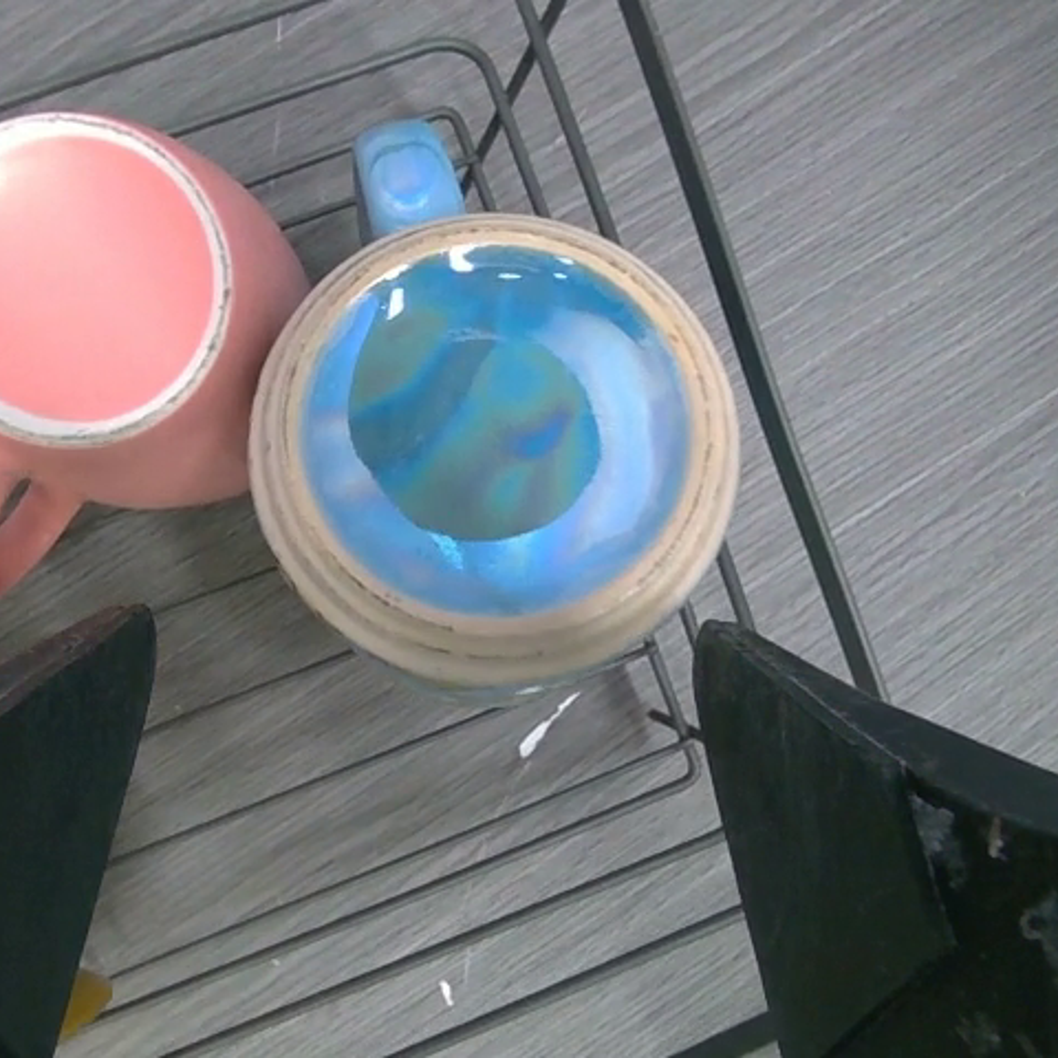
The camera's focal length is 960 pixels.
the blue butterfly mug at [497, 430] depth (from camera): 15.9 cm
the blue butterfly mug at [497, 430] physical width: 8.3 cm
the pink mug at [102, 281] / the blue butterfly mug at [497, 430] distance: 7.3 cm
